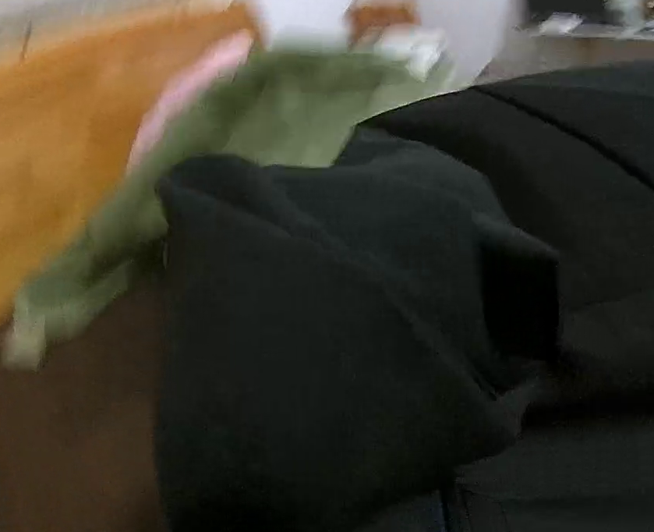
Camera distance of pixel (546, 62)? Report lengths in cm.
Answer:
163.9 centimetres
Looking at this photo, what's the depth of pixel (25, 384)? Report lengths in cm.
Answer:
53.1 centimetres
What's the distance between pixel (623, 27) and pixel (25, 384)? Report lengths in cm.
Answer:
204.7 centimetres
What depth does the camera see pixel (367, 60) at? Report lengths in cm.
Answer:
59.9 centimetres
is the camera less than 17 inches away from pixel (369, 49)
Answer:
no
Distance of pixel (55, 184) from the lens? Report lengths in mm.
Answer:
850 millimetres
